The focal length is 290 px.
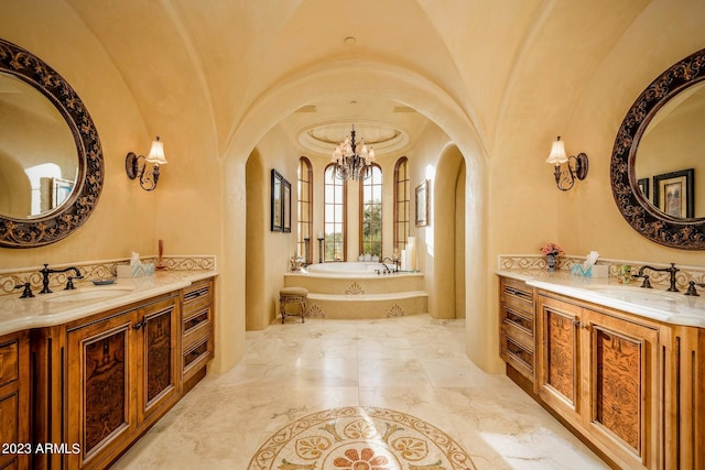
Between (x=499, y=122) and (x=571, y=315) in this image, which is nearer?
(x=571, y=315)

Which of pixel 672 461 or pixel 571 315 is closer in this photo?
pixel 672 461

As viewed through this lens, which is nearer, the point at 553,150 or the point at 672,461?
the point at 672,461

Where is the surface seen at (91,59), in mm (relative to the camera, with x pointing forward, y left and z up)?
(2156, 1933, 1300)

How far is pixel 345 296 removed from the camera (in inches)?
191

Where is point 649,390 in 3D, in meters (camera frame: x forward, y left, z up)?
(1.36, -1.39, -0.73)

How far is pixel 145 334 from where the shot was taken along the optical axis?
180 centimetres

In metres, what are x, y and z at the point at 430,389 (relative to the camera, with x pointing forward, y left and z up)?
(2.49, -0.66, -1.32)

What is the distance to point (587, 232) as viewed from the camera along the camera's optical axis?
2496mm

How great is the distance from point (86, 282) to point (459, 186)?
15.1 feet

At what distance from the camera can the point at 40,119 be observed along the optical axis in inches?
71.1

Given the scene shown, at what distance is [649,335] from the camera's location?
4.48ft

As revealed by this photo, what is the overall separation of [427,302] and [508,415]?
283cm

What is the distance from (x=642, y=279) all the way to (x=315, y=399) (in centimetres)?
256

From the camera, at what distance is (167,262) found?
9.28 feet

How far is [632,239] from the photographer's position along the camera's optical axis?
6.91 ft

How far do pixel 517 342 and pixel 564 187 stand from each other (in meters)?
1.51

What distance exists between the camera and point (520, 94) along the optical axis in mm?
2557

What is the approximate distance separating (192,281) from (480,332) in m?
2.70

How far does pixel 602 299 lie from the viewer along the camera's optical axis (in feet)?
5.24

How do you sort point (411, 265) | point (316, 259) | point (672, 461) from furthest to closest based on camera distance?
point (316, 259)
point (411, 265)
point (672, 461)

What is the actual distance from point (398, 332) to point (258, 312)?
197cm

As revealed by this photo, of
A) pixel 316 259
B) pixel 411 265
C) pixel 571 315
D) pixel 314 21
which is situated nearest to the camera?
pixel 571 315
